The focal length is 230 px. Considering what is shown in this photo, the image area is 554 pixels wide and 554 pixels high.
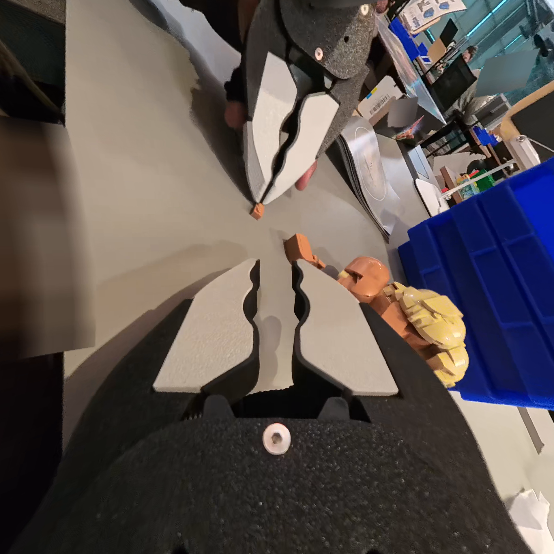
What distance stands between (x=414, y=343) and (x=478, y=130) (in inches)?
179.59

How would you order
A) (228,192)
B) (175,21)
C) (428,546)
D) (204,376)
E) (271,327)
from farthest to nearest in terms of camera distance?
1. (175,21)
2. (228,192)
3. (271,327)
4. (204,376)
5. (428,546)

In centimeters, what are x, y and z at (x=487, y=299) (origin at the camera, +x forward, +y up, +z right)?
(22.7, -2.2, 20.5)

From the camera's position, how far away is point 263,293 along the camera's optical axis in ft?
0.560

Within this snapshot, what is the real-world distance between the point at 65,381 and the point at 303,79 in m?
0.233

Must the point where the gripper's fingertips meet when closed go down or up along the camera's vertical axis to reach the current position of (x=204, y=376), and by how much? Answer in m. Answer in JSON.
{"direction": "down", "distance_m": 0.037}

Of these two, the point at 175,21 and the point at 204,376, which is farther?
the point at 175,21

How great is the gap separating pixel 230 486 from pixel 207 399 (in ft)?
0.067

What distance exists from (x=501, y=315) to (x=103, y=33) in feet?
1.317

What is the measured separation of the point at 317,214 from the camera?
9.73 inches

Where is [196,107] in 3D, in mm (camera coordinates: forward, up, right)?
(198, 144, -69)

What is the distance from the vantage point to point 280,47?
0.489 ft

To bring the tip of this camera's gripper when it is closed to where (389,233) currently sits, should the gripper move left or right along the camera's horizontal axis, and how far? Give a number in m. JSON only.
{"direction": "right", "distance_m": 0.158}

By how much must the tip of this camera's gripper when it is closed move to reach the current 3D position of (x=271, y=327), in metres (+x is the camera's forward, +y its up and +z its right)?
(0.021, -0.045, -0.004)

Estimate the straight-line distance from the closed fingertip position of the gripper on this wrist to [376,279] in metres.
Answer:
0.089

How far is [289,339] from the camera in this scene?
0.560ft

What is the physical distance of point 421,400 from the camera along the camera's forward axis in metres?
0.062

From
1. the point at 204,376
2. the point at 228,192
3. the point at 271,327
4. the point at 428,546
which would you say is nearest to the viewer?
the point at 428,546

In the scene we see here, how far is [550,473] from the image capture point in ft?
1.228

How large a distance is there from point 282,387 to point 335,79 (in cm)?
22.1

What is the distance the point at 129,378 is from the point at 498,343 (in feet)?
0.987

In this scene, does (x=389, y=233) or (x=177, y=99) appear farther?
(x=389, y=233)

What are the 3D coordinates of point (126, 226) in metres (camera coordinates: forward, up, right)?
(0.132, 0.029, -0.086)

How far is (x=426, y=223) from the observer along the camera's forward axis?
289 millimetres

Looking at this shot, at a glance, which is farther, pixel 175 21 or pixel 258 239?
pixel 175 21

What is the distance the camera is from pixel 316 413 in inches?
6.02

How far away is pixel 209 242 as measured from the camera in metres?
0.160
